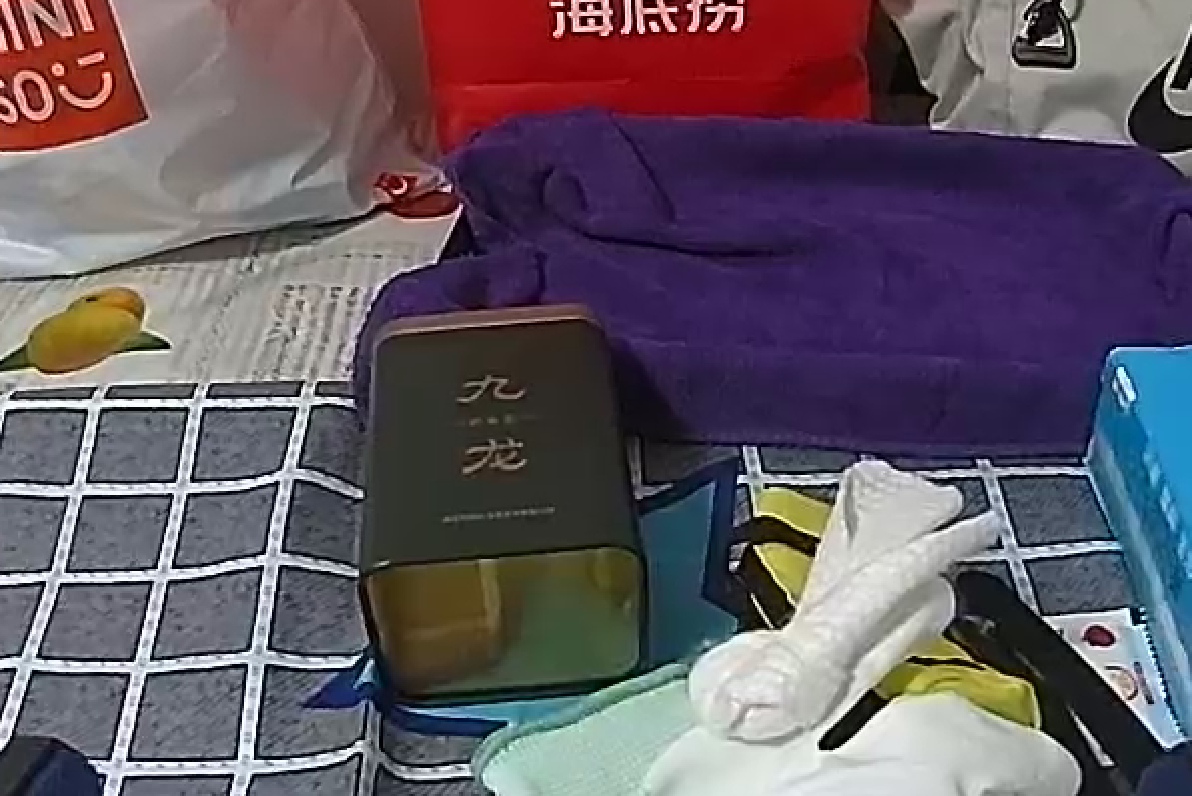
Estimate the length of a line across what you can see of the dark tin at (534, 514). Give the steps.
True size ≈ 8.0 cm
Opposite edges: (358, 533), (639, 504)
Size in pixels = sqrt((639 - 358)^2 + (533 - 504)^2) = 282 px
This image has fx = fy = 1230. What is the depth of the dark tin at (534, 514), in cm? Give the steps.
Depth = focal length * true size / size in pixels = 1230 * 8.0 / 282 = 34.9 cm
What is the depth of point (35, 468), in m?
0.438
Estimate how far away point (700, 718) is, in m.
0.280
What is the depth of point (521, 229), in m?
0.566
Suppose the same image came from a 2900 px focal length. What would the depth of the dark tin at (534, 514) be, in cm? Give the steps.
Depth = focal length * true size / size in pixels = 2900 * 8.0 / 282 = 82.3 cm
